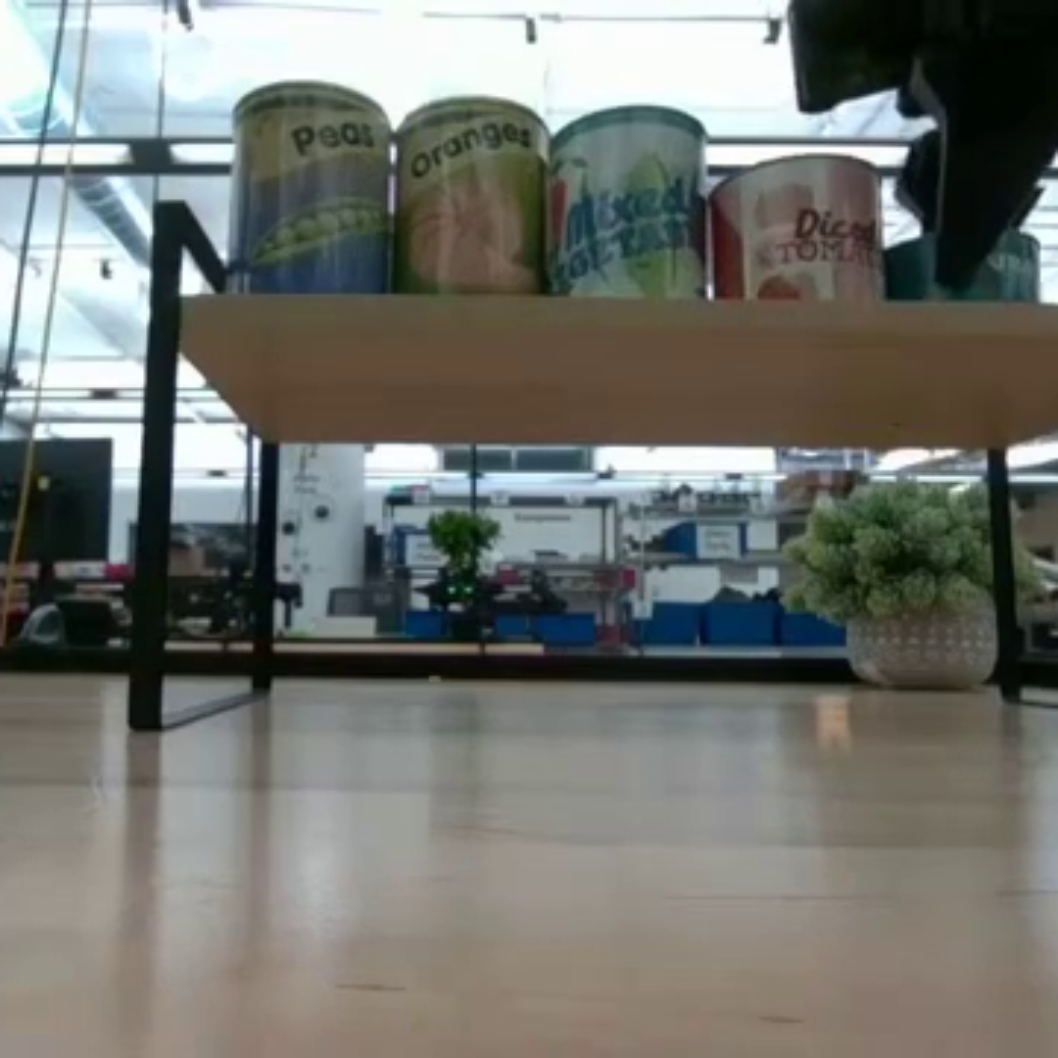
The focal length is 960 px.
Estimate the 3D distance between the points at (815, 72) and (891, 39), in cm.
3.0
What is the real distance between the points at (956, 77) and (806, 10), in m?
0.07
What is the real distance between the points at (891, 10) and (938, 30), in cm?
2.1
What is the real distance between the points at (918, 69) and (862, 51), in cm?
6.2
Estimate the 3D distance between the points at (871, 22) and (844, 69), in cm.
2.4
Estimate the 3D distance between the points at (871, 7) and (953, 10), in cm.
2.9
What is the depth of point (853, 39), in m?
0.38
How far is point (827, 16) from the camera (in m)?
0.37
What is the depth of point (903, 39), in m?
0.38
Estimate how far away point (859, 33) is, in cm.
37.8
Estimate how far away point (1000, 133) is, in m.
0.33
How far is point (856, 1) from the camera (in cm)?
36.4
